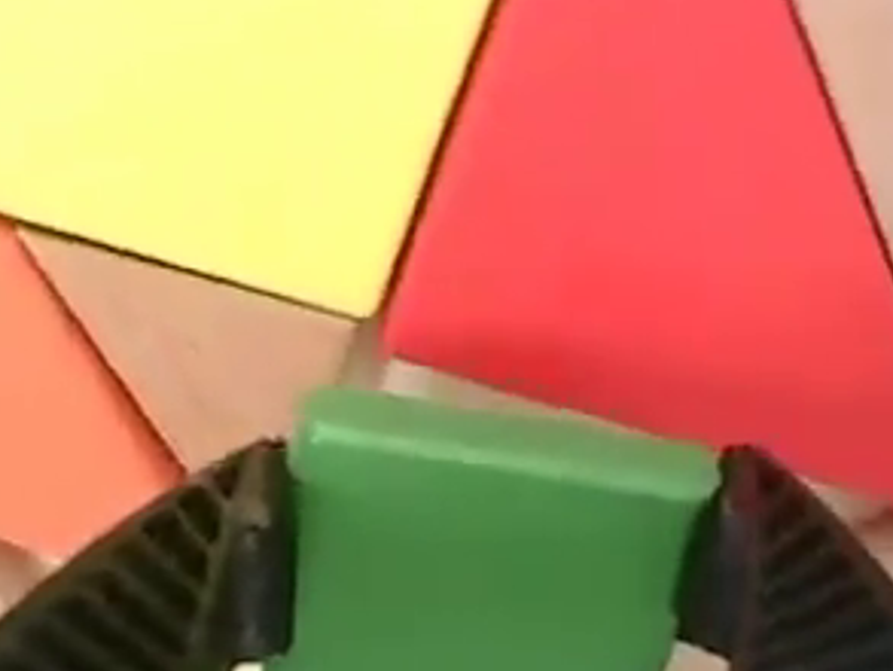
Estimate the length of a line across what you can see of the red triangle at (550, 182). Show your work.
Physical span ≈ 4.3 cm
Edge pixels: (406, 239), (818, 79)
Span in the image = √((818 − 406)² + (239 − 79)²) = 442 px
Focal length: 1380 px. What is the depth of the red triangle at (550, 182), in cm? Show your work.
Depth = focal length × physical span / span in the image = 1380 × 4.3 / 442 = 13.4 cm
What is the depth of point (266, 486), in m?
0.117
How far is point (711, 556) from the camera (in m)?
0.115
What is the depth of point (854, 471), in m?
0.152
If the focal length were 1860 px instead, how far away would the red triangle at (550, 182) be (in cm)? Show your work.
Depth = focal length × physical span / span in the image = 1860 × 4.3 / 442 = 18.1 cm
